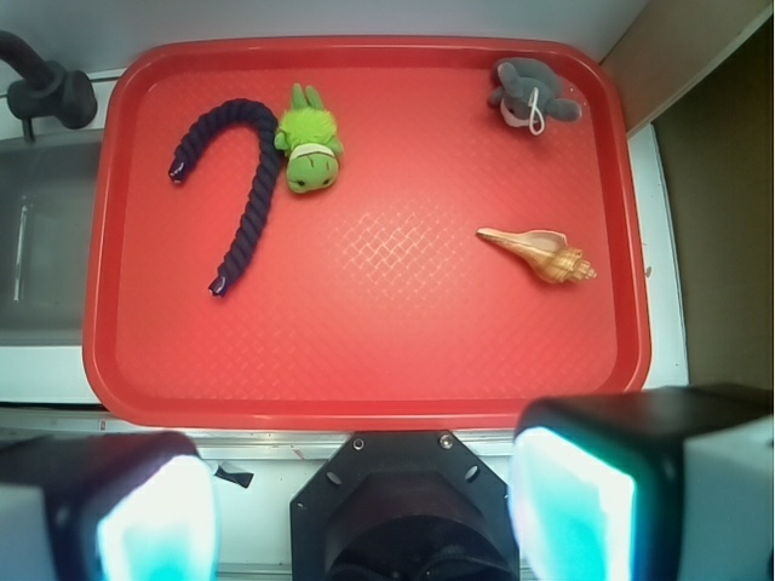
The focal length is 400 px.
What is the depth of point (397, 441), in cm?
26.6
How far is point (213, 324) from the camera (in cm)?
28.5
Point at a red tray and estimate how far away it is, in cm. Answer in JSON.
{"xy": [365, 364], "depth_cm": 28.5}
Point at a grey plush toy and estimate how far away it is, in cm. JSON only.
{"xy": [532, 92], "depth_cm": 27.3}
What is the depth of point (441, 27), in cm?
29.3
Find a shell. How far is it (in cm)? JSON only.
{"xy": [541, 253], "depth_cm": 27.8}
